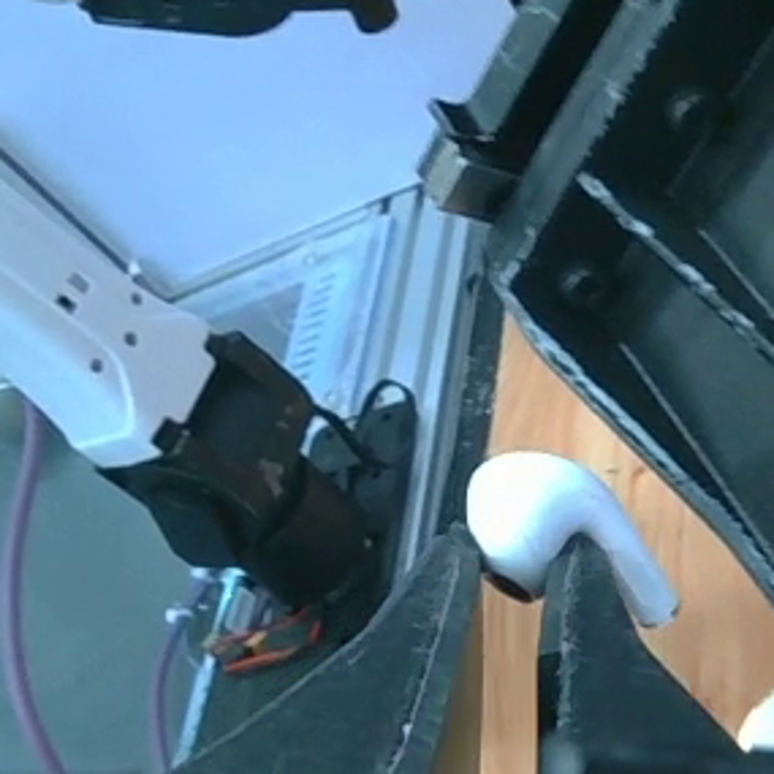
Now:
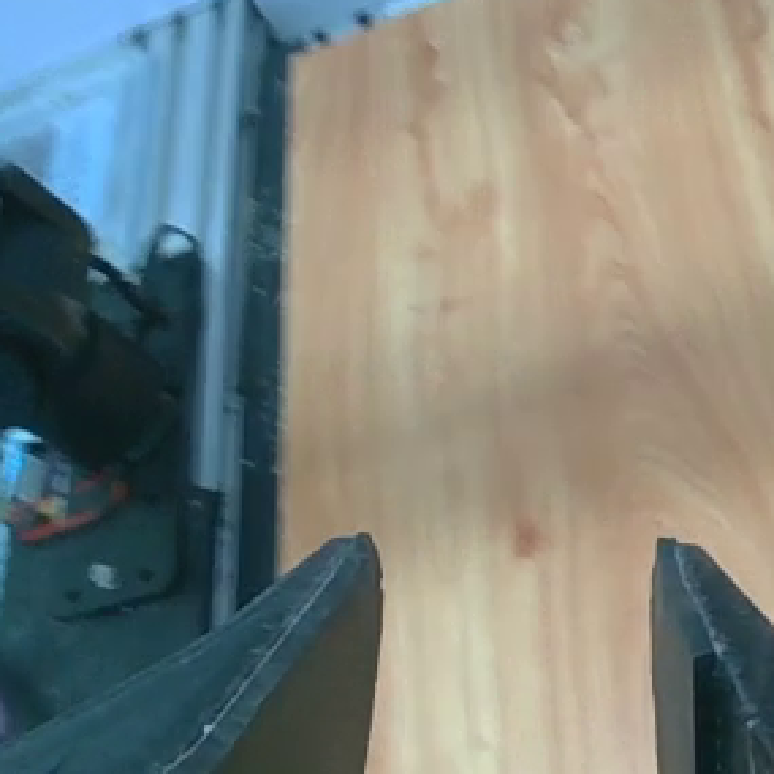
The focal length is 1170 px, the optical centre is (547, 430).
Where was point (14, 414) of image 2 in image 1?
[218, 557]
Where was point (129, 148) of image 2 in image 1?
[364, 304]
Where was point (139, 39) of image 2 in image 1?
[384, 205]
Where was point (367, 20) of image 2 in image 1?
hidden
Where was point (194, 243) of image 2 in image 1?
[410, 396]
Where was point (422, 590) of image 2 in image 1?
hidden
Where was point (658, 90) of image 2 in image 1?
out of view
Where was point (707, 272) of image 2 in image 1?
out of view
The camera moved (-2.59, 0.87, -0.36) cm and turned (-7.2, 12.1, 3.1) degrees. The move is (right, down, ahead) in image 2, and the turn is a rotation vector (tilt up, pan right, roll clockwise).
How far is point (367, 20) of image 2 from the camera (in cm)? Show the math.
Same point in image 1: hidden, so can't triangulate
Estimated depth ≈ 72.4 cm
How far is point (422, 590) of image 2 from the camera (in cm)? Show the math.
Same point in image 1: hidden, so can't triangulate
Estimated depth ≈ 47.9 cm
